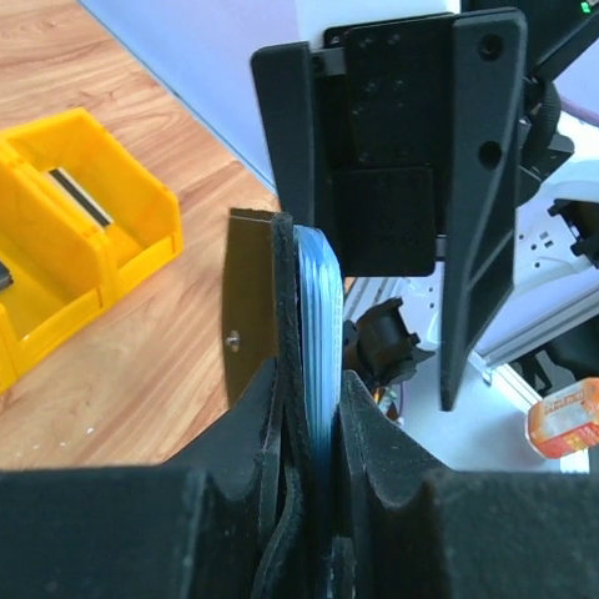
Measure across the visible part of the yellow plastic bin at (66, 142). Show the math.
True size ≈ 18.3 cm
Edges: (44, 119), (161, 266)
Size in pixels = √((161 - 44)² + (266 - 119)²) = 188 px
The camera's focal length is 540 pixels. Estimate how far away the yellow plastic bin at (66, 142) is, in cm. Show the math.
Distance = focal length · true size / size in pixels = 540 · 18.3 / 188 = 52.6 cm
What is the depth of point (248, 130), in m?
0.898
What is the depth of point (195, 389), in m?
0.566
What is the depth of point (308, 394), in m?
0.102
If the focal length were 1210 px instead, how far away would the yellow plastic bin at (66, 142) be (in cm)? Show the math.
Distance = focal length · true size / size in pixels = 1210 · 18.3 / 188 = 117.8 cm
